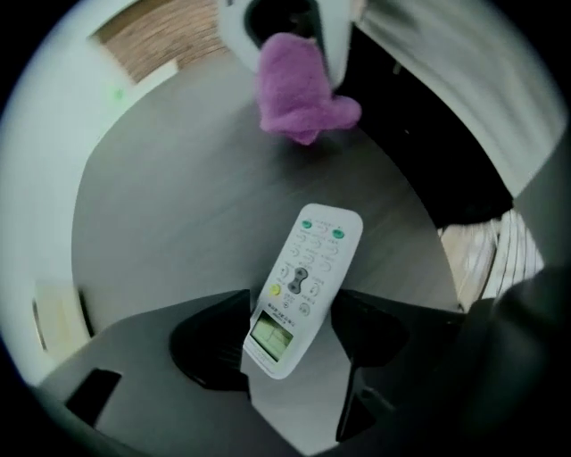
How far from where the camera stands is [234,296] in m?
0.07

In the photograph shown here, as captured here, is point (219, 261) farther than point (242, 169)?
No

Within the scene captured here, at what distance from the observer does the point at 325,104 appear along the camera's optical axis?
66 millimetres

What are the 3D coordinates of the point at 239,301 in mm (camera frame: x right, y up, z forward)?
(-28, -44, 71)

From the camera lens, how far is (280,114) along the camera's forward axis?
7.1 centimetres

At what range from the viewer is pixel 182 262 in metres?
0.11

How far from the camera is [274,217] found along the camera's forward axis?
0.12m

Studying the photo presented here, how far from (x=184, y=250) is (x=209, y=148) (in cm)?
12.2

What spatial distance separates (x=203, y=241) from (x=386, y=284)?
0.577ft

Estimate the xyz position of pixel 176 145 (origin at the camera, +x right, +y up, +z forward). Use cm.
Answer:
(-15.9, 11.6, 14.3)

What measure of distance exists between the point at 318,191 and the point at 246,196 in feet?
0.22

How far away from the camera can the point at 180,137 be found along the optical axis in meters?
0.15

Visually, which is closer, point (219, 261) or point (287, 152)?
point (219, 261)

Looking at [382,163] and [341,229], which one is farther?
[382,163]

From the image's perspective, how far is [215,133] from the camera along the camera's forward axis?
0.474 ft

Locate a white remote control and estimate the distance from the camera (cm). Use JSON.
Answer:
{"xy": [303, 286], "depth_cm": 7.9}

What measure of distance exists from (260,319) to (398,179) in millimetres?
205

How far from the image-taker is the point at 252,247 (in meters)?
0.11
